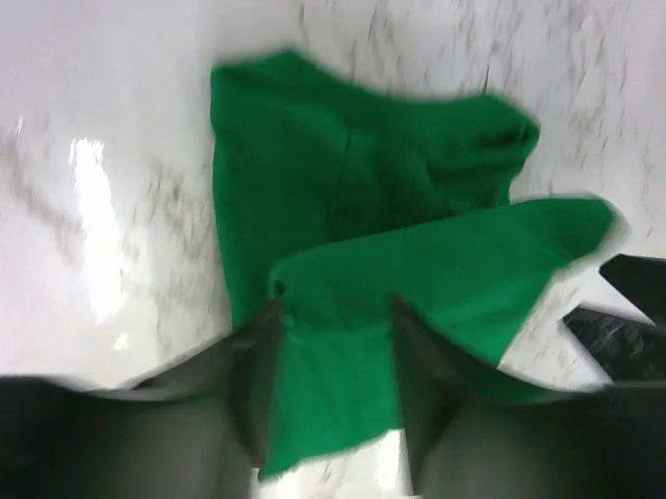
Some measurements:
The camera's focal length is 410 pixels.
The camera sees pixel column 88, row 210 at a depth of 20.3 cm.
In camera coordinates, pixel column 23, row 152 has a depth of 18.5 cm.
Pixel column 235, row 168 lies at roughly 21.1 cm from the camera.
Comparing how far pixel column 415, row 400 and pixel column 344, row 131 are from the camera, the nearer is pixel column 415, row 400.
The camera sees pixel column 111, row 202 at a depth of 20.5 cm.
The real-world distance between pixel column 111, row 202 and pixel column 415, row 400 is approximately 18.2 cm.
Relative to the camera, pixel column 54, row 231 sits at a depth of 20.1 cm.
